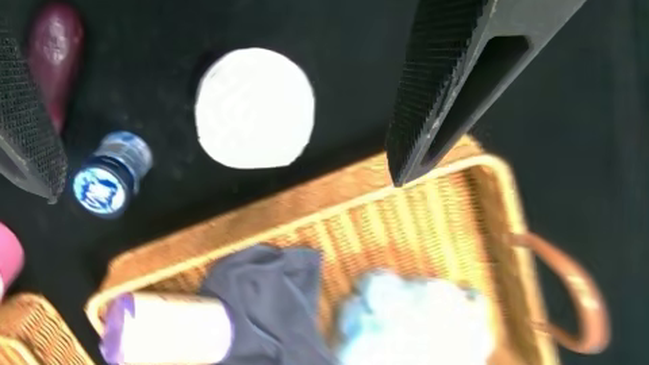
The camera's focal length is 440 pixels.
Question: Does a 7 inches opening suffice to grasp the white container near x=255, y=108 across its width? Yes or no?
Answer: yes

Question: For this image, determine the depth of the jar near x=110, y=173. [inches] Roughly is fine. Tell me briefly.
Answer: 13 inches from the camera.

